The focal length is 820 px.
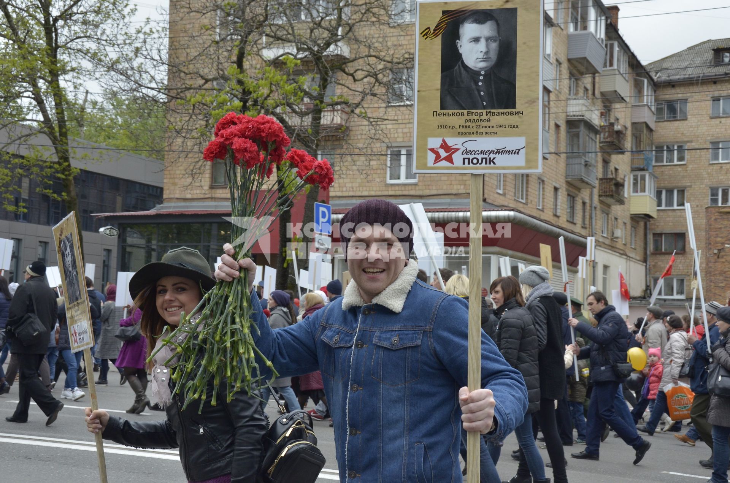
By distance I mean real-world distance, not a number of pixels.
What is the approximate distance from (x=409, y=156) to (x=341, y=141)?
2520mm

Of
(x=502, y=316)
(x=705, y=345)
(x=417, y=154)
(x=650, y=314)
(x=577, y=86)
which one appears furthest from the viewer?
(x=577, y=86)

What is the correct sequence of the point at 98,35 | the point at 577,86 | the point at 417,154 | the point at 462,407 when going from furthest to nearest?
the point at 577,86
the point at 98,35
the point at 417,154
the point at 462,407

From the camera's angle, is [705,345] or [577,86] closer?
[705,345]

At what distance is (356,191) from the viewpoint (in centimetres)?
2997

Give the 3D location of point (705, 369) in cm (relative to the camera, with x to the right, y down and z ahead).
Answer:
(394, 149, 945)

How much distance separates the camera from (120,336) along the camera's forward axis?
11289 millimetres

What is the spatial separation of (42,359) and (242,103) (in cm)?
1116

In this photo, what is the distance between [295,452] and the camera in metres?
3.27

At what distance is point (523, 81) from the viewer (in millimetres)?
2953

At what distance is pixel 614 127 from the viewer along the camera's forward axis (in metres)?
42.8

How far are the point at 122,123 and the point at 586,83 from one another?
22700mm

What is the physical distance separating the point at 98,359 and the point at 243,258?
46.3ft

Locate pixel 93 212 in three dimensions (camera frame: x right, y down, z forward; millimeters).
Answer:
(-14616, -1536, 43938)

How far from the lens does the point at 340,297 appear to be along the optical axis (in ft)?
10.6

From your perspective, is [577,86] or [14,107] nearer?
[14,107]

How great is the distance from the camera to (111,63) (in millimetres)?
22125

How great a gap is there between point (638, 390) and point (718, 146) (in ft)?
147

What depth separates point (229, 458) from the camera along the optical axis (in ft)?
11.0

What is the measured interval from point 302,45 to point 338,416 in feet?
66.9

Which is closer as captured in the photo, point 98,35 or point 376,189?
point 98,35

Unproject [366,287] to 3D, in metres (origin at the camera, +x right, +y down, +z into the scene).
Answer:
(0.00, 0.17, 2.93)

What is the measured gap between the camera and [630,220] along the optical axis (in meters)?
50.2
